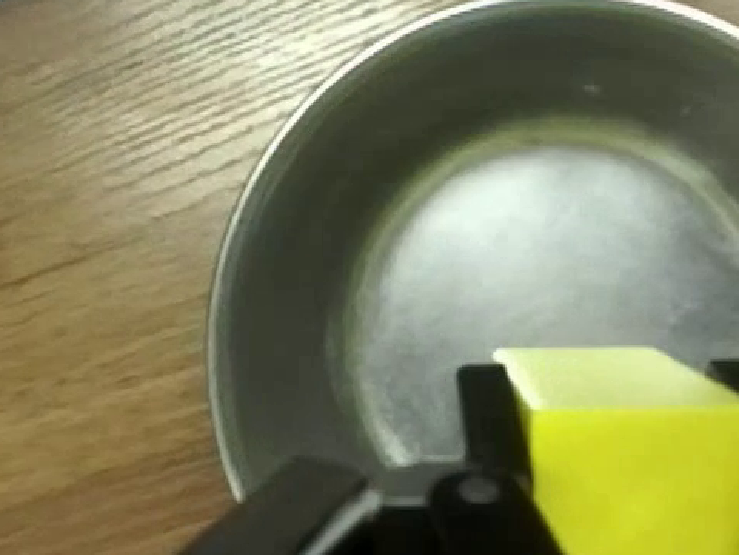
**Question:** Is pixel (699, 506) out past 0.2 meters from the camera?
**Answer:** No.

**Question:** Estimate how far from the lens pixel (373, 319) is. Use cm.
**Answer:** Roughly 23.2 centimeters.

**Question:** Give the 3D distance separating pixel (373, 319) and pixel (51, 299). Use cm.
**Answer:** Roughly 7.2 centimeters.

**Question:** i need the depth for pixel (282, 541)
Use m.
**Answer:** Roughly 0.114 meters.

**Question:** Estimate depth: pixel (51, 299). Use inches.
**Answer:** Roughly 9.8 inches.

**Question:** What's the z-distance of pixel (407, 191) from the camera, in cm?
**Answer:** Roughly 22.5 centimeters.

